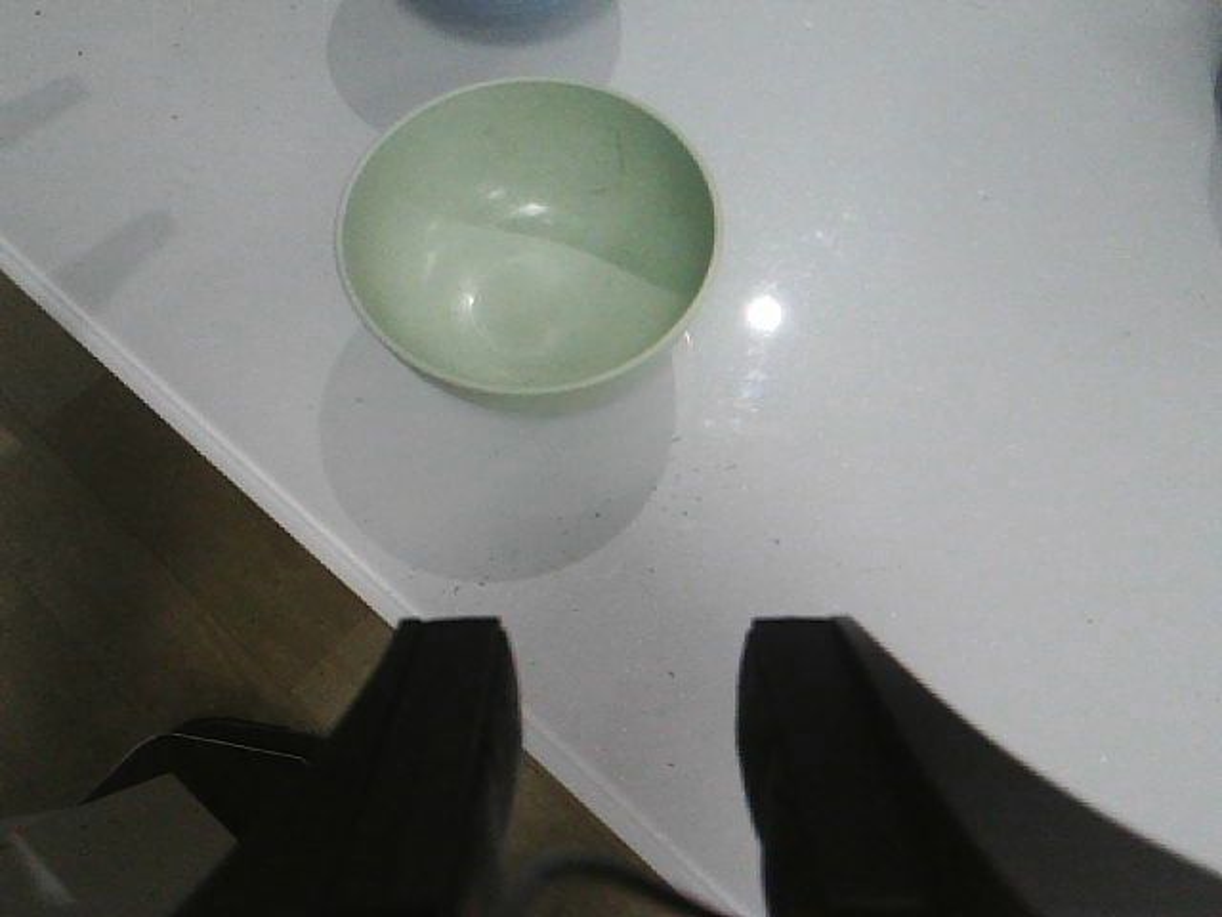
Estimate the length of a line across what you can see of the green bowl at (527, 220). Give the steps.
True size ≈ 12.7 cm
Edge pixels: (338, 237), (713, 237)
Apparent size = 713 − 338 = 375 px
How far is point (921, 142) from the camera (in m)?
0.426
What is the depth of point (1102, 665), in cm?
32.9
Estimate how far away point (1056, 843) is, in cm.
7.0
